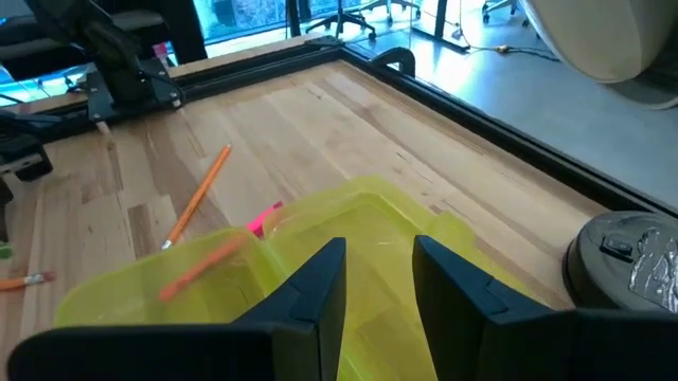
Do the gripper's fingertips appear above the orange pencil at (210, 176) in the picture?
No.
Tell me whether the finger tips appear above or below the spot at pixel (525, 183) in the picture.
Below.
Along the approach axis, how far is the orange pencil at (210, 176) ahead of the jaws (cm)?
About 29.0 cm.
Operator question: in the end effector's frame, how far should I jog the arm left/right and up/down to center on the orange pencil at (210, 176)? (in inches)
6.7 in left; 2.7 in down.
